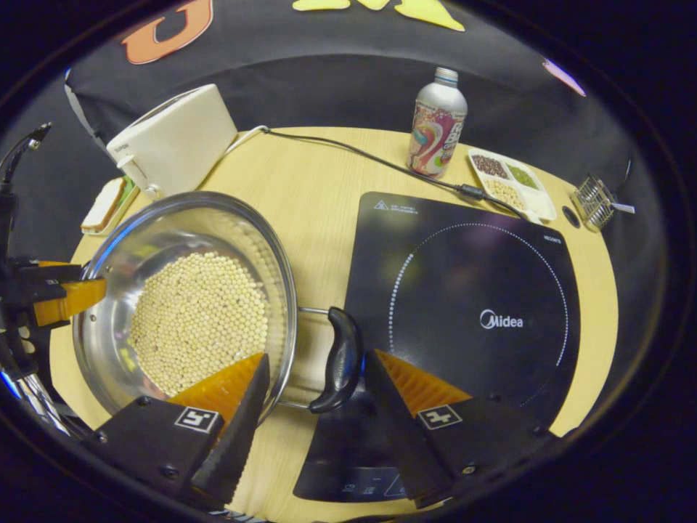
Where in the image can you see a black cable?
[372, 158]

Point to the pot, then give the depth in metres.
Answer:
(151, 239), 0.183 metres

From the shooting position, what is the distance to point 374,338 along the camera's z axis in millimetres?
165

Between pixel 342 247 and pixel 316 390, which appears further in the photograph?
pixel 342 247

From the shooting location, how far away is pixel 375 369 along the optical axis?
0.420 feet

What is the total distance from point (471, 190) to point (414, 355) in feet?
0.855

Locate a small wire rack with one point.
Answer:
[594, 195]

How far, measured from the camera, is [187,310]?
0.616 feet

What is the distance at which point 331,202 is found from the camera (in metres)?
0.291

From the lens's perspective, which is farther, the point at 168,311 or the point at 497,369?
the point at 168,311

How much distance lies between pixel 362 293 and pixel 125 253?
0.252 meters

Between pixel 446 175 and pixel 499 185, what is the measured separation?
0.093 meters

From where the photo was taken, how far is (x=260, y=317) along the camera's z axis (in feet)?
0.616

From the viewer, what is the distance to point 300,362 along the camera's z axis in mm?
194

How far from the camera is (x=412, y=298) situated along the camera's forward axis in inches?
7.11

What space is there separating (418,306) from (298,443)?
0.593 ft

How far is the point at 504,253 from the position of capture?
7.84 inches

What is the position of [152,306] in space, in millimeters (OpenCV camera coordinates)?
(-211, 56, 184)

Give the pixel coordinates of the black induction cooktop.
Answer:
[465, 312]

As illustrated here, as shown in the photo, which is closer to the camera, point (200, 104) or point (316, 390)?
point (316, 390)

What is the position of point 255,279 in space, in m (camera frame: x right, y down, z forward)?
(-0.083, 0.018, 0.201)

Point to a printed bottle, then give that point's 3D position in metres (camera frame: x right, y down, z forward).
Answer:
[437,123], at (0.119, -0.191, 0.227)
